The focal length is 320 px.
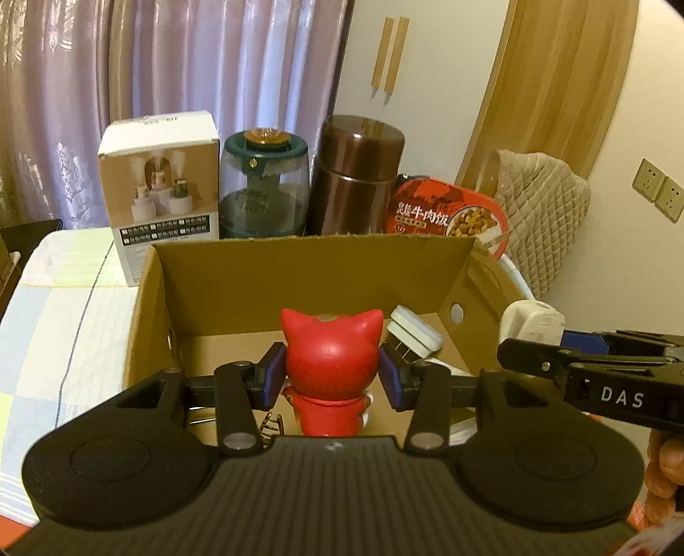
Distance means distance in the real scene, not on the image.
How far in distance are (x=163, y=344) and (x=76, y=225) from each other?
1395 millimetres

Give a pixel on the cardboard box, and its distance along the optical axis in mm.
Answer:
(316, 261), 290 mm

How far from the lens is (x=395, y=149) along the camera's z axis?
0.362 meters

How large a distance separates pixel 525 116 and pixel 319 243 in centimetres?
51.2

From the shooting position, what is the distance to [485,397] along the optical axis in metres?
0.078

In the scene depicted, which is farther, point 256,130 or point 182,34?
point 182,34

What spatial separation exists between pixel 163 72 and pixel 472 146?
1.050 metres

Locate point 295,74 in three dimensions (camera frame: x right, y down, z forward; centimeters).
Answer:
(-14.5, -75.8, 105.4)

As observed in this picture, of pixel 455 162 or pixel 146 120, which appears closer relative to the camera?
pixel 146 120

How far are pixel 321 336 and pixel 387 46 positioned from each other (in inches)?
32.97

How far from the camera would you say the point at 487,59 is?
419 millimetres

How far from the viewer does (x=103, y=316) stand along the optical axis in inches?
11.99

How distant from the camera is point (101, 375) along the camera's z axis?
253mm

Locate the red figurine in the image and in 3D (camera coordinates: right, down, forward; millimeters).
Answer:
[332,351], at (0, 33, 128)

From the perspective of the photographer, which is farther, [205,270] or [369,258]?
[369,258]

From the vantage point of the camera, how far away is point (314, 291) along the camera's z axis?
12.43 inches

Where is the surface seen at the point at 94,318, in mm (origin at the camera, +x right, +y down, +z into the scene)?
(-284, 56, 299)

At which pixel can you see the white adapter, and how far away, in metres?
[412, 334], 0.320 metres

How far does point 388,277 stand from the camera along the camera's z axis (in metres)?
0.332

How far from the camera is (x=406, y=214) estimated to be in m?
0.461
